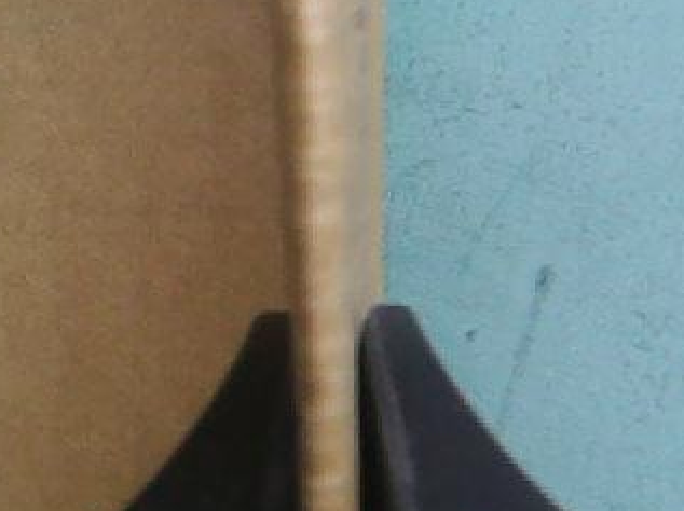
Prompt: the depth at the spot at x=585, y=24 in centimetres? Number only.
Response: 47.2

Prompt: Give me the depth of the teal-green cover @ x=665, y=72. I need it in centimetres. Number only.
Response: 46.3

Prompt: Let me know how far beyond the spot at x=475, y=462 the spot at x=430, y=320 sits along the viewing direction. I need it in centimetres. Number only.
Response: 34.9

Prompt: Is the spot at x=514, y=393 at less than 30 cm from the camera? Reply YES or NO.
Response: NO.

